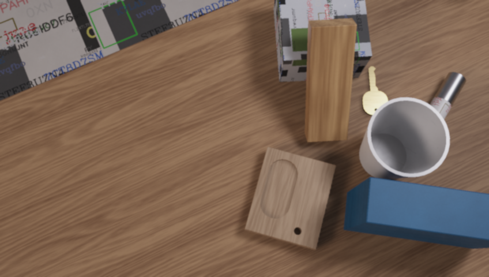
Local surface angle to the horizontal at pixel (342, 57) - 46 deg
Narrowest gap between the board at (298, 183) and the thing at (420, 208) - 2.0 cm
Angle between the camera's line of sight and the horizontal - 76 deg
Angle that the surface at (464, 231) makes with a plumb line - 90 deg
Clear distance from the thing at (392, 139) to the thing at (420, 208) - 0.8 cm
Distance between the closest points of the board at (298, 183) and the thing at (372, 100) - 7.4 cm
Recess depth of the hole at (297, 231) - 1.1 cm
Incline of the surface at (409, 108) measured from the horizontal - 82 deg
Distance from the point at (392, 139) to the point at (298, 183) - 11.8 cm
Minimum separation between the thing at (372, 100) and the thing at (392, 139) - 1.8 cm
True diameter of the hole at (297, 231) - 0.8 cm
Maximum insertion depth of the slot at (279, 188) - 0.4 cm
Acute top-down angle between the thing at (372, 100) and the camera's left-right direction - 89 deg
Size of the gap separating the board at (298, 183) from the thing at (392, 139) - 2.8 cm
